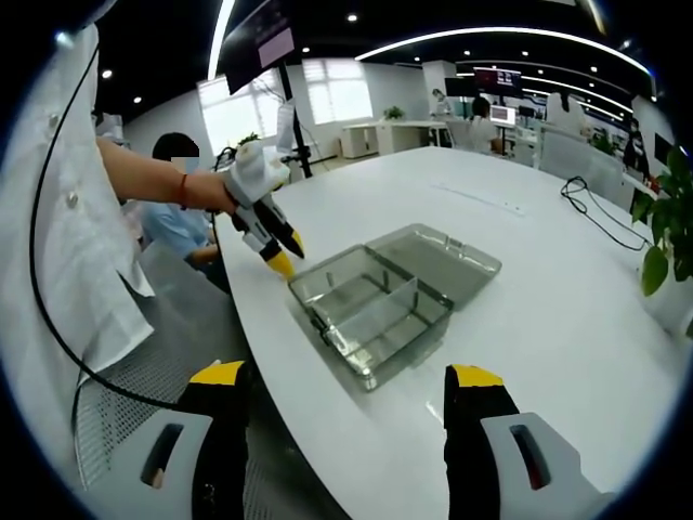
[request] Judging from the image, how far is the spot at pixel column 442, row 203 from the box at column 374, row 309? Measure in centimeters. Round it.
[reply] approx. 38 centimeters
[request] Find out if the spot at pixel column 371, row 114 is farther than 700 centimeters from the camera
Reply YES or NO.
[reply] NO
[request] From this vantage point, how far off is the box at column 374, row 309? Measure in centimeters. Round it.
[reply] approx. 22 centimeters
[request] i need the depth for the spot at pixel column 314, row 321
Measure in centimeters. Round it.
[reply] approx. 22 centimeters
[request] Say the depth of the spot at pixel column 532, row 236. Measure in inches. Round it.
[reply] approx. 13 inches
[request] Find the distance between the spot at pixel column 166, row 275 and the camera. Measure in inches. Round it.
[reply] approx. 9 inches
